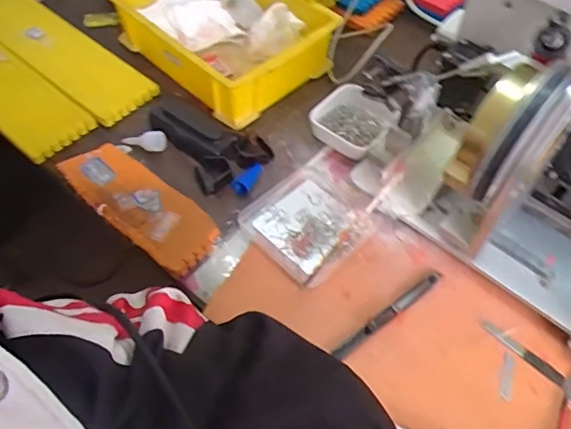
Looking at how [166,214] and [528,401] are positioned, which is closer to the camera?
[528,401]

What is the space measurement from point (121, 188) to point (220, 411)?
326mm

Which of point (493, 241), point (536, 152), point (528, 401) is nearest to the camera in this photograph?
point (536, 152)

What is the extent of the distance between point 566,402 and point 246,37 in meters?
0.54

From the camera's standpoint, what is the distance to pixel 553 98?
36.0 centimetres

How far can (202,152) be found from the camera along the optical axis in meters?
0.57

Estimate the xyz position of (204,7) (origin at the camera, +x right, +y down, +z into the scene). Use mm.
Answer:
(-110, -281, 719)

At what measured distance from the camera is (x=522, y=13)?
51.4 cm

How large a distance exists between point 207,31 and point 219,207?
26.4 cm

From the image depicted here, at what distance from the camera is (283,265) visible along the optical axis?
1.656 ft

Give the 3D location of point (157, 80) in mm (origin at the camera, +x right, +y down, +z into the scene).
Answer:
(-160, -167, 663)

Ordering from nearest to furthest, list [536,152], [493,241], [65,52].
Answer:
1. [536,152]
2. [493,241]
3. [65,52]

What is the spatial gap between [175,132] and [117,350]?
0.34m

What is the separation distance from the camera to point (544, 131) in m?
0.37

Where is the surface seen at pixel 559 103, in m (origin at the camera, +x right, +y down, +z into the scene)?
(0.186, -0.075, 0.360)

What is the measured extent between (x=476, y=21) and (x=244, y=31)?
311 mm

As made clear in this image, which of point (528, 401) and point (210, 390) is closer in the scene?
point (210, 390)

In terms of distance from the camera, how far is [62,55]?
0.70 m

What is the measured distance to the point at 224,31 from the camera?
692 millimetres

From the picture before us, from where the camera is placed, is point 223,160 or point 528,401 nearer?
point 528,401

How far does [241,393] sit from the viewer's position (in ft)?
0.91

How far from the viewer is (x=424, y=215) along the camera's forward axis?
1.720ft

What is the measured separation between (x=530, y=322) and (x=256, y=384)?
1.014 ft
